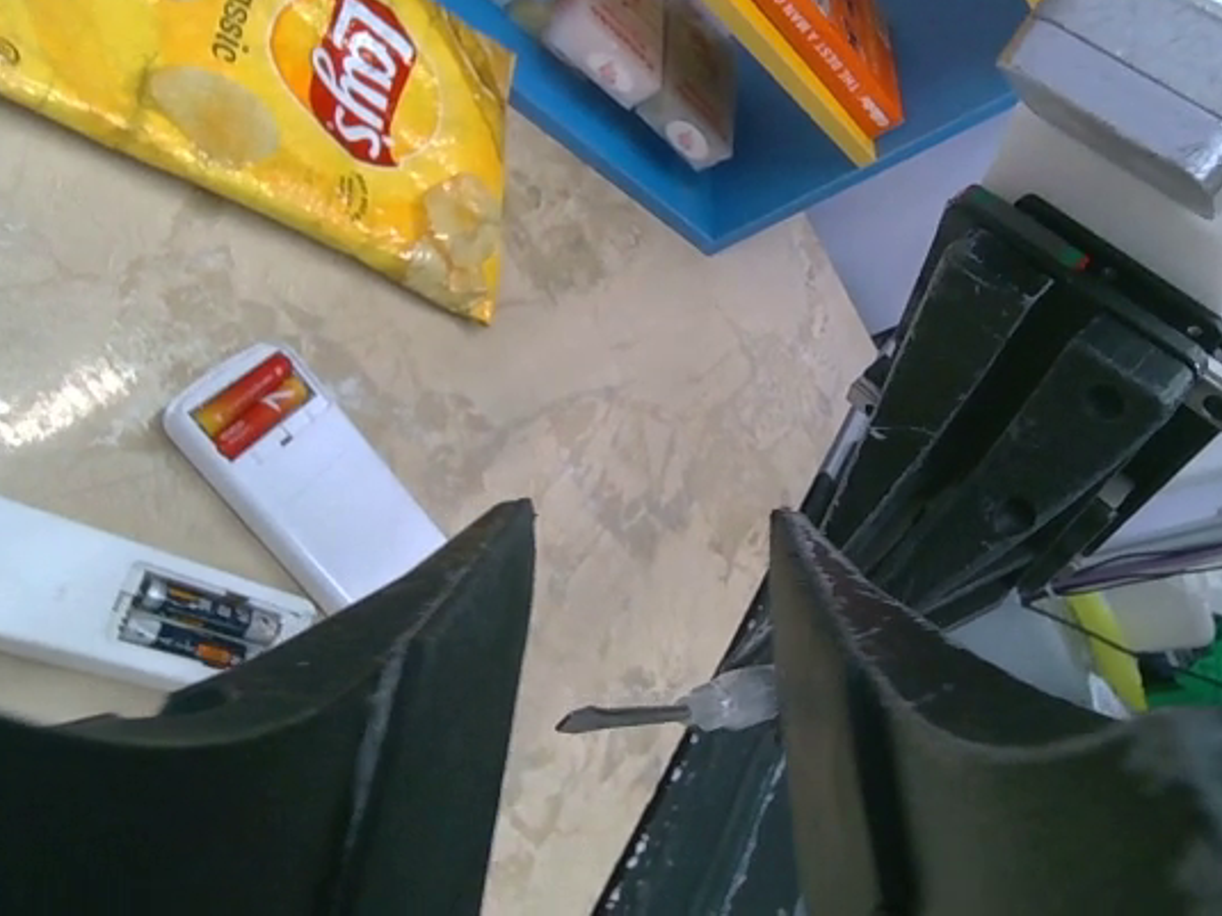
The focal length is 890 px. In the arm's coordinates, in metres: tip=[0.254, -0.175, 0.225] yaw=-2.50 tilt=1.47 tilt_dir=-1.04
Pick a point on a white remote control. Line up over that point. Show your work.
White remote control: pixel (320, 487)
Spot straight below the gripper: (123, 713)
Gap right in the image ≈ 0.035 m
Gap up in the image ≈ 0.084 m
Image right, in the arm's axes = (cos(yaw), sin(yaw)) = (cos(-2.50), sin(-2.50)) = (-0.801, -0.598)
Image up, in the arm's axes = (-sin(yaw), cos(yaw)) = (0.598, -0.801)
Move = gap right × image right + gap up × image up = 0.035 × (-0.801, -0.598) + 0.084 × (0.598, -0.801) = (0.022, -0.088) m
Target = tip + move = (0.254, -0.175) + (0.022, -0.088) = (0.276, -0.263) m
Distance to move = √(0.022² + (-0.088)²) = 0.091 m
Lined up to begin with (within 0.02 m)? 0.091 ≥ 0.02, so no
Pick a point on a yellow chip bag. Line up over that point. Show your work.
Yellow chip bag: pixel (229, 26)
Spot straight below the gripper: (123, 713)
Gap right in the image ≈ -0.053 m (measured parallel to the ground, though from here the point appears right of the landing spot)
Gap up in the image ≈ 0.258 m
Image right, in the arm's axes = (cos(yaw), sin(yaw)) = (cos(-2.50), sin(-2.50)) = (-0.801, -0.598)
Image up, in the arm's axes = (-sin(yaw), cos(yaw)) = (0.598, -0.801)
Move = gap right × image right + gap up × image up = -0.053 × (-0.801, -0.598) + 0.258 × (0.598, -0.801) = (0.197, -0.175) m
Target = tip + move = (0.254, -0.175) + (0.197, -0.175) = (0.451, -0.350) m
Distance to move = √(0.197² + (-0.175)²) = 0.264 m
Lined up to begin with (within 0.02 m)? 0.264 ≥ 0.02, so no
